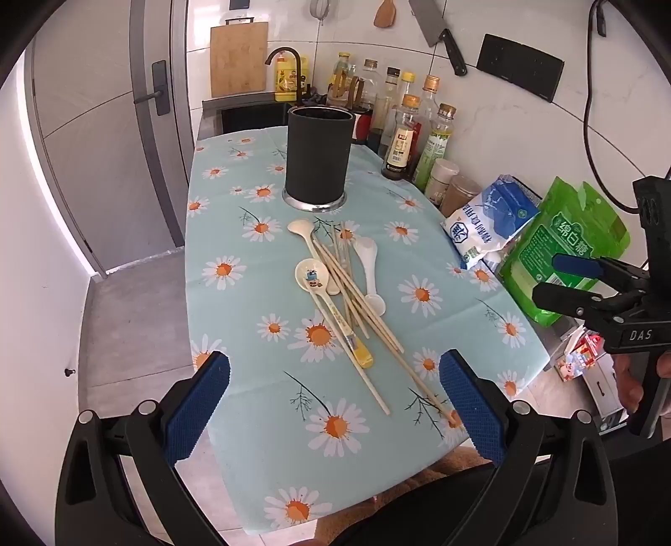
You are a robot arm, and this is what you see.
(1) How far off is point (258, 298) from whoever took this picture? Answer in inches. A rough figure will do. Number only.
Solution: 12
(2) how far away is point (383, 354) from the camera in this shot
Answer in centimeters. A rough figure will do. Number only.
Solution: 29
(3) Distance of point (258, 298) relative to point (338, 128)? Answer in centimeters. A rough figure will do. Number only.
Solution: 26
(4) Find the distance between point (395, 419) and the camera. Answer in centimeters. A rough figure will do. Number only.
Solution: 24
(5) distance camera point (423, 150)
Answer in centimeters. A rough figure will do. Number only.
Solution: 50
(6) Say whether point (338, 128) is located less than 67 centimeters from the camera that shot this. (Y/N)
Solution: Y
